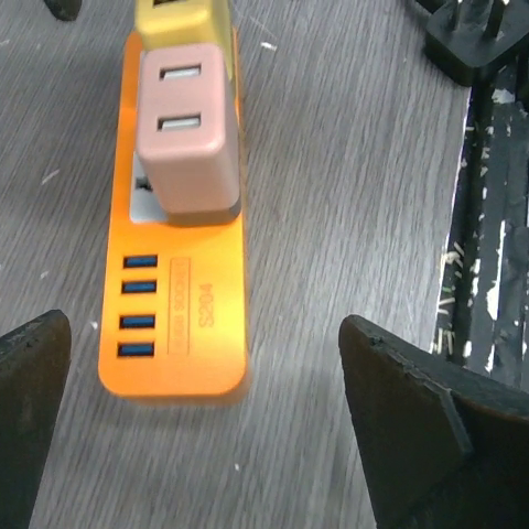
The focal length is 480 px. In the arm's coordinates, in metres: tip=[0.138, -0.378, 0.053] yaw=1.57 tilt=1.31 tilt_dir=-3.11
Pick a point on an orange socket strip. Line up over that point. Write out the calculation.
Orange socket strip: at (175, 322)
Where the gripper would land: (207, 330)
Gap right in the picture: about -0.011 m
Gap up in the picture: about 0.003 m
Picture right, in the arm's axes = (cos(yaw), sin(yaw)) = (cos(1.57), sin(1.57)) = (0.001, 1.000)
Picture up, in the arm's axes = (-sin(yaw), cos(yaw)) = (-1.000, 0.001)
Move = gap right * picture right + gap up * picture up = -0.011 * (0.001, 1.000) + 0.003 * (-1.000, 0.001) = (-0.003, -0.011) m
Target = tip + move = (0.138, -0.378) + (-0.003, -0.011) = (0.135, -0.389) m
Length of the move = sqrt((-0.003)^2 + (-0.011)^2) = 0.011 m
Already lined up (within 0.02 m)? 0.011 < 0.02, so yes
